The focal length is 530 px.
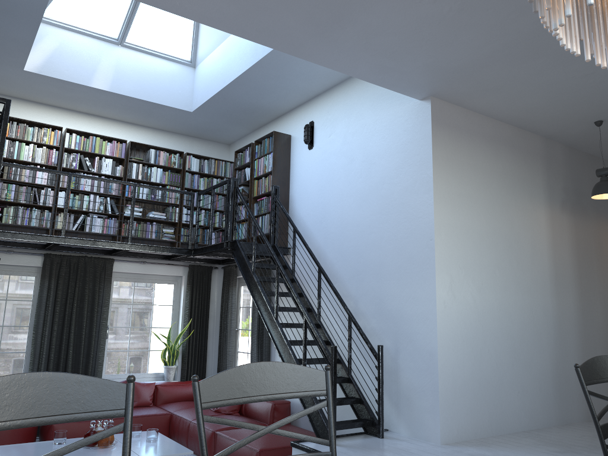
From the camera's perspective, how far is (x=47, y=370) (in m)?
6.99

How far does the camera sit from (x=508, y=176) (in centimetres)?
589

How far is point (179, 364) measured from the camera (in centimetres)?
812

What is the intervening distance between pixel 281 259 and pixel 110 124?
3.59 meters

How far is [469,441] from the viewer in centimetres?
482

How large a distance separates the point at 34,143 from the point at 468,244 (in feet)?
19.1

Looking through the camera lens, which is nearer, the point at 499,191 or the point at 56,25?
the point at 499,191

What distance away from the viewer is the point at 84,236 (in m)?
7.61

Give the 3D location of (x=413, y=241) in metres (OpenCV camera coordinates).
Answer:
(1.10, 0.34, 5.27)

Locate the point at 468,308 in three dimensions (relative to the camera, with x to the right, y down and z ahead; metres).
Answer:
(1.62, 1.00, 5.16)

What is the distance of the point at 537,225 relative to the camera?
6066 mm

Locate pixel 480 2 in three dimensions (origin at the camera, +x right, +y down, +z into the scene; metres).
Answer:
(1.26, -1.46, 3.76)

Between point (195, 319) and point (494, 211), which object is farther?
point (195, 319)

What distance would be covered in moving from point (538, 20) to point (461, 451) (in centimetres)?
353

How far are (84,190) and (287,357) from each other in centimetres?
403

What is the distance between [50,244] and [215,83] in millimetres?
3082

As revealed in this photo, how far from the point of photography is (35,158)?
23.5ft

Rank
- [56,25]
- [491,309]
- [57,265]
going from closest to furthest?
[491,309] < [56,25] < [57,265]

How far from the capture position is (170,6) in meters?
3.90

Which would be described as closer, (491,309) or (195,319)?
(491,309)

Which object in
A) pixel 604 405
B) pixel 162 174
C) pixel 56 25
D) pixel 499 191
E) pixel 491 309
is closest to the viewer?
pixel 491 309

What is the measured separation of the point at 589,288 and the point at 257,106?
4936 mm

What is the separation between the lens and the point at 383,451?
14.4ft
